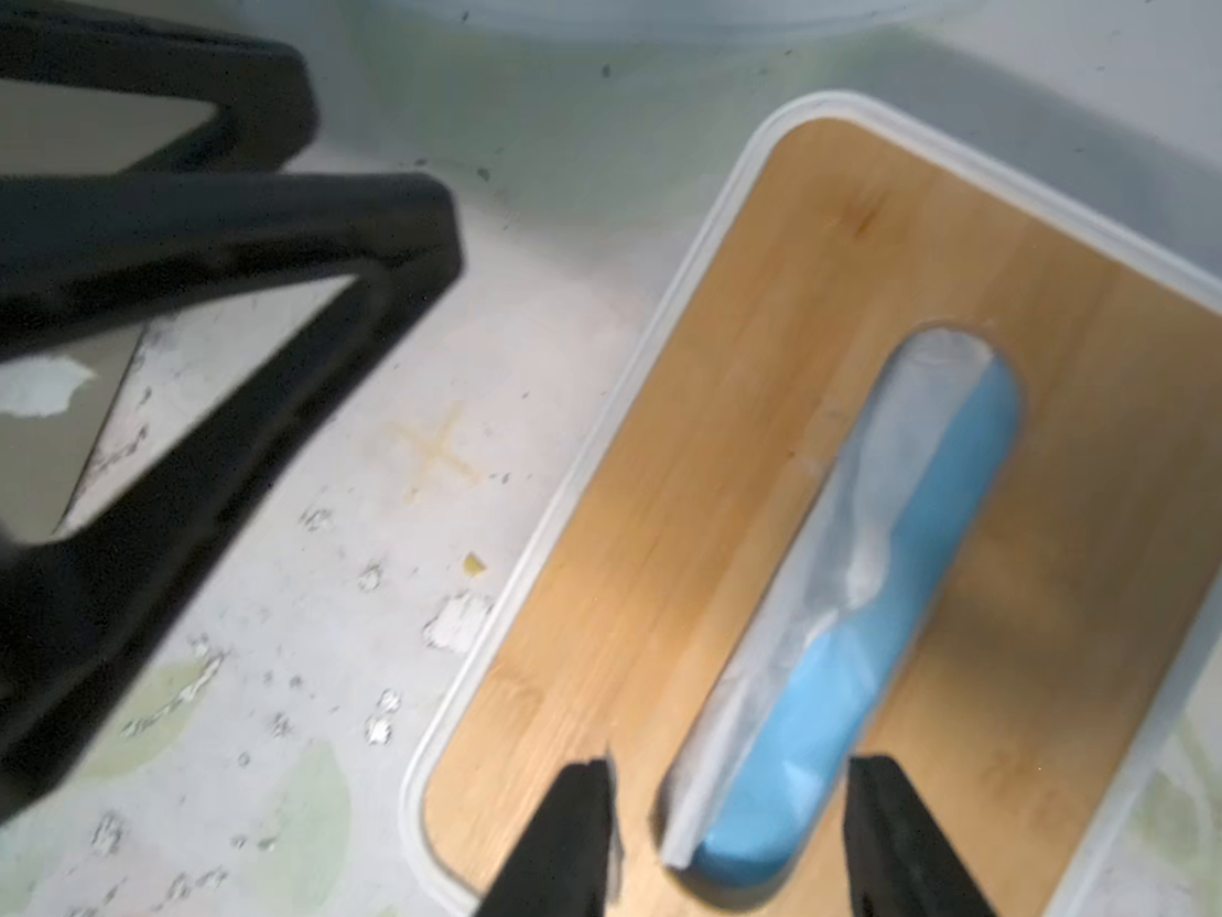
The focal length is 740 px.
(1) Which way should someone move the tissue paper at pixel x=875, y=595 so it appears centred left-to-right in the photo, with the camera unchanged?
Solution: Left
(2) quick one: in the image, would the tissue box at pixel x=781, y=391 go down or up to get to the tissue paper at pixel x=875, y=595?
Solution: Down
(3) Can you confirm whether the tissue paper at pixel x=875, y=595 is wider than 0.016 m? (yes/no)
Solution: Yes
